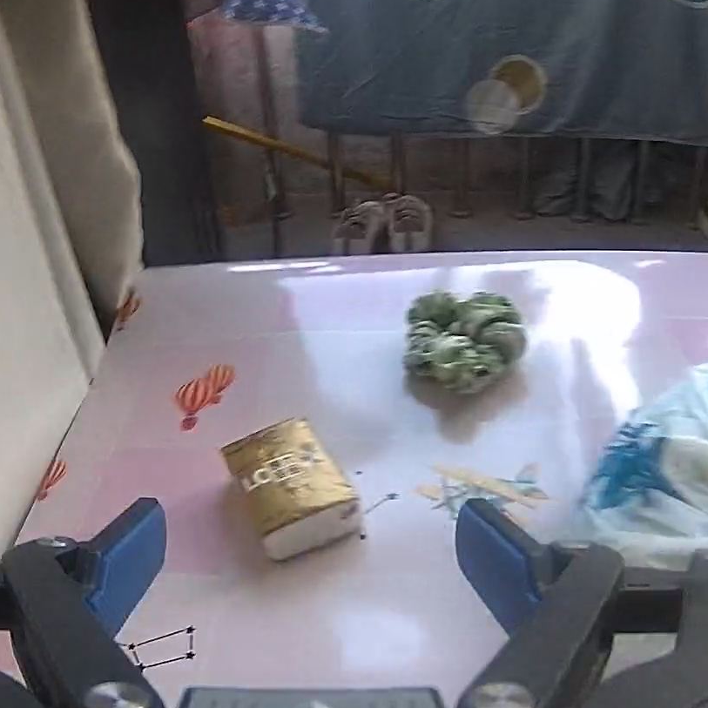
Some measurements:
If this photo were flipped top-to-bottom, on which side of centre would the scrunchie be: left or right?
right
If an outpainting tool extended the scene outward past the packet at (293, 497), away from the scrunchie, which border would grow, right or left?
left
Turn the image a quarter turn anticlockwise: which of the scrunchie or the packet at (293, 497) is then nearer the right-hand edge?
the packet
